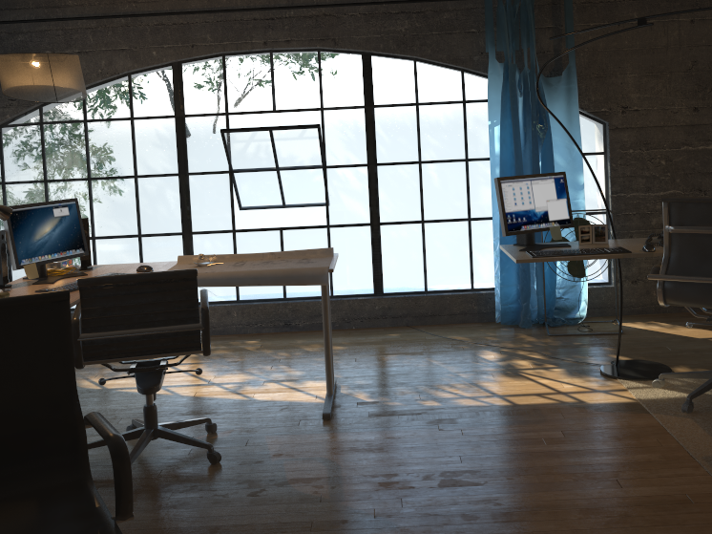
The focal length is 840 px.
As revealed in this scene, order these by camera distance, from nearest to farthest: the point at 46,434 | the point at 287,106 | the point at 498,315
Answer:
the point at 46,434 → the point at 498,315 → the point at 287,106

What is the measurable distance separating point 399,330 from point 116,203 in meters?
16.5

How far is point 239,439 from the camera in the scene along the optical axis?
403 centimetres

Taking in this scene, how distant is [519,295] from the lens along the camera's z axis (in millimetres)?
5853

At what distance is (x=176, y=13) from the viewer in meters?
5.65

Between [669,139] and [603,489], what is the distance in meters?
3.35

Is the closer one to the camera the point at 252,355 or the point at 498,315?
the point at 252,355

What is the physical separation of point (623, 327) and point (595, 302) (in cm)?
37

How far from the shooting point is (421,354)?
17.4 ft

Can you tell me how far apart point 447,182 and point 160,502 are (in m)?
14.4

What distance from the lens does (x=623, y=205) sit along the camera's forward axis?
5930 mm

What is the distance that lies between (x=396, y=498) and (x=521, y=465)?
22.7 inches

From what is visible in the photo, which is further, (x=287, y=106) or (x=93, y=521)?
(x=287, y=106)

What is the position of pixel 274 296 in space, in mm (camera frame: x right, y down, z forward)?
(-2129, 755, 22277)

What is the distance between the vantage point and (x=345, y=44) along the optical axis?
5797 mm

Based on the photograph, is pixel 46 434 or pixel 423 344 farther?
pixel 423 344

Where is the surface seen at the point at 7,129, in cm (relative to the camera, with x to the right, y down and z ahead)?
(-1170, -461, 2816)

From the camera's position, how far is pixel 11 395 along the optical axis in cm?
225

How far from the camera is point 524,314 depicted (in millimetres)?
5784

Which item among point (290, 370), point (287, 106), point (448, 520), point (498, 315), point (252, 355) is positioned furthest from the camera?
point (287, 106)

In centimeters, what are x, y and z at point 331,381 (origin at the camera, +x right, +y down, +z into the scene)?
(-13, 59, 450)

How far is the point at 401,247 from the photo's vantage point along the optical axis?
1720 centimetres

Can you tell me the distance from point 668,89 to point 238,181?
1482 cm
